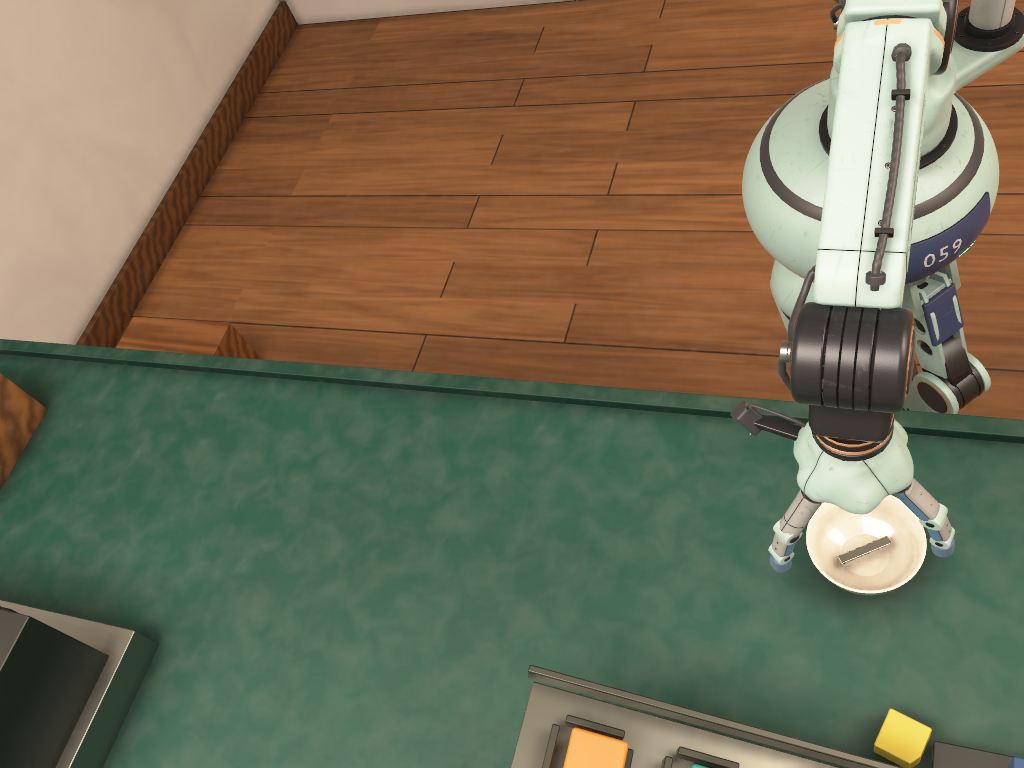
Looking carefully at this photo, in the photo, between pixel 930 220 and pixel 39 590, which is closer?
pixel 930 220

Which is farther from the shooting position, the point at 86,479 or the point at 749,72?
the point at 749,72

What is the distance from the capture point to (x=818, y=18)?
2850 mm

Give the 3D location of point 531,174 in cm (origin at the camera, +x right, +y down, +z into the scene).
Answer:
(5.9, -63.4, 284.2)

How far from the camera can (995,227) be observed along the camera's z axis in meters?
2.27

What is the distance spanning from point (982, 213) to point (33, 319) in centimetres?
249.5

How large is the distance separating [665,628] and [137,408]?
99.6 centimetres

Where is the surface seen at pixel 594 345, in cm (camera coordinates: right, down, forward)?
(21.3, -9.9, 242.1)

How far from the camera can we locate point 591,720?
3.156 feet

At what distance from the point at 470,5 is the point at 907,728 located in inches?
119.05

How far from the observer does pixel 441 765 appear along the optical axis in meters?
1.14

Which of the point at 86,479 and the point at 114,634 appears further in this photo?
the point at 86,479

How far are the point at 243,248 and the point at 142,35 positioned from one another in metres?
0.75

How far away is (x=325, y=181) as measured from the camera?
10.217 ft

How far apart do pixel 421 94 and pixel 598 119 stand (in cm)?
68.9

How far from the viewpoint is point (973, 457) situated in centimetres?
115.2

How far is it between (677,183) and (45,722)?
2.05 m

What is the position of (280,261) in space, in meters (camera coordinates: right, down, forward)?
(-0.729, -0.386, 2.960)

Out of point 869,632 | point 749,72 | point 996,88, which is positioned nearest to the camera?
point 869,632

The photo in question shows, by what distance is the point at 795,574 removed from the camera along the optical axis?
1.14m

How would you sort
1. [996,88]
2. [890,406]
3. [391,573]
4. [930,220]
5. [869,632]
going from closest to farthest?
[890,406] < [869,632] < [930,220] < [391,573] < [996,88]

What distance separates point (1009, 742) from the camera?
38.45 inches

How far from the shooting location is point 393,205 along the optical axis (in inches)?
116.10
